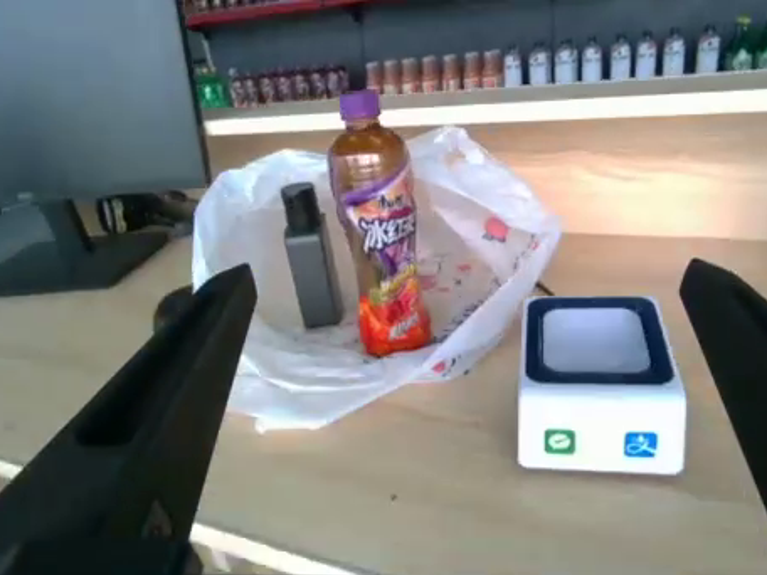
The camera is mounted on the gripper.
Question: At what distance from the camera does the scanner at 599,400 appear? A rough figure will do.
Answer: 33 cm

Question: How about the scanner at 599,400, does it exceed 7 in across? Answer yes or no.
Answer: no

